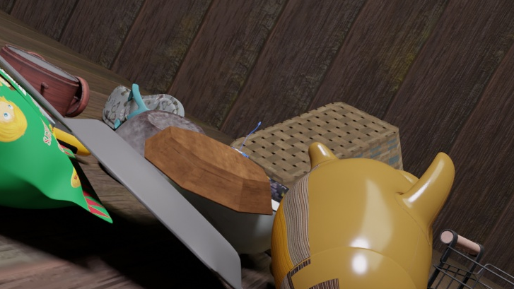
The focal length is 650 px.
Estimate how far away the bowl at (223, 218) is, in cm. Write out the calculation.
Opposite edges: (169, 182), (278, 204)
Physical size ≈ 11.7 cm
Size in pixels = √((278 − 169)² + (204 − 182)²) = 111 px
Depth = focal length × physical size ÷ size in pixels = 650 × 11.7 ÷ 111 = 68.5 cm
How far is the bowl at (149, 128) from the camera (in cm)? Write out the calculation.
Opposite edges: (115, 129), (203, 133)
Physical size ≈ 10.8 cm
Size in pixels = √((203 − 115)² + (133 − 129)²) = 88 px
Depth = focal length × physical size ÷ size in pixels = 650 × 10.8 ÷ 88 = 79.8 cm
